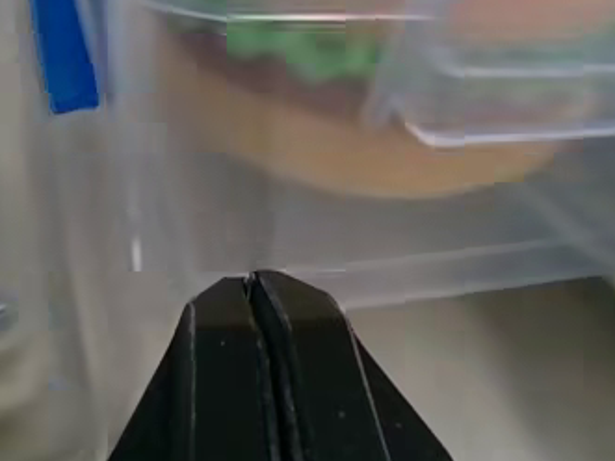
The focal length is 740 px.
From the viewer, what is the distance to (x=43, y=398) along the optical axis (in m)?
0.139

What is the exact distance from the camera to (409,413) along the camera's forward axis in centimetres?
6.8

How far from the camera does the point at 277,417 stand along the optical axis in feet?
0.216

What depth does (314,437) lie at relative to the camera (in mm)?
62

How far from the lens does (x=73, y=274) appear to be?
0.526ft

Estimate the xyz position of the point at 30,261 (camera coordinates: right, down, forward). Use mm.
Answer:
(-63, 7, 162)

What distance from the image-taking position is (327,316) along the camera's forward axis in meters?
0.078

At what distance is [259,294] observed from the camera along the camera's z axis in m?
0.082

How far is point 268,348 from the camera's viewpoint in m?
0.074

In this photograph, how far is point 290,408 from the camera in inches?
2.58

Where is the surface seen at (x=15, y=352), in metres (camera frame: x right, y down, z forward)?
(-0.060, 0.025, 0.145)

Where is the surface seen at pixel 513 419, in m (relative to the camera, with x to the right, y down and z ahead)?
(0.042, 0.039, 0.157)
